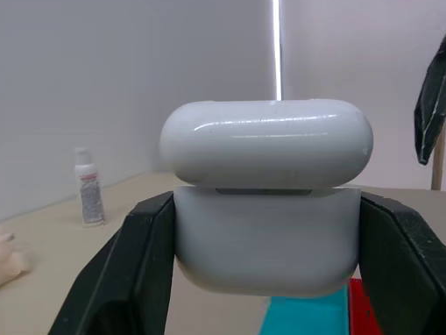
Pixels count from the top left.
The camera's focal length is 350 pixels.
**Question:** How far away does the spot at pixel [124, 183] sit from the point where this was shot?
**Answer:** Roughly 86.4cm

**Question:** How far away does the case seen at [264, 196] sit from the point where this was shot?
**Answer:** Roughly 8.8cm

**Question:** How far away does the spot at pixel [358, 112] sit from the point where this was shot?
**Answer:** Roughly 8.0cm

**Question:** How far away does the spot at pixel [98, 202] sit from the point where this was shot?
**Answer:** Roughly 58.2cm

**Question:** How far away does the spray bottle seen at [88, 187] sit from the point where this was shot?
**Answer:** Roughly 57.0cm

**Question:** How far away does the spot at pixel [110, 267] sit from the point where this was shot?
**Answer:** Roughly 6.4cm

